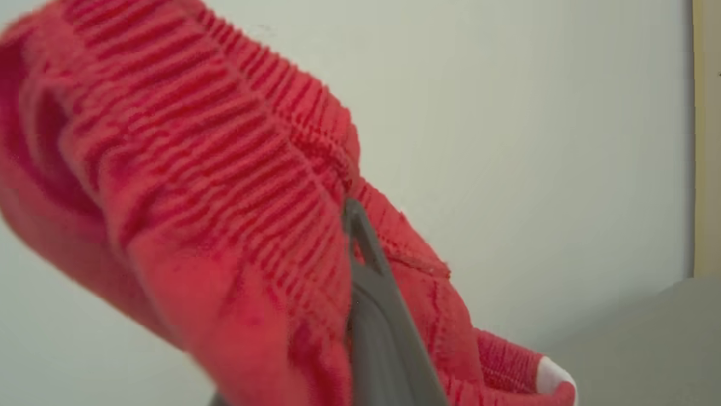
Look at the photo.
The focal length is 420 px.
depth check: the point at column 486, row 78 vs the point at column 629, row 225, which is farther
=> The point at column 629, row 225
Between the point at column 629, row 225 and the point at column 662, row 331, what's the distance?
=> 0.237 m
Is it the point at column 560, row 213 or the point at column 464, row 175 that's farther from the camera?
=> The point at column 560, row 213
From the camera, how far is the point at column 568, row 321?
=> 0.747 m
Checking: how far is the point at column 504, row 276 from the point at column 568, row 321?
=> 0.186 m
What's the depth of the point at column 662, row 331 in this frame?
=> 0.623 m
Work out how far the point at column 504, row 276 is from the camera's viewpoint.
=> 0.669 m
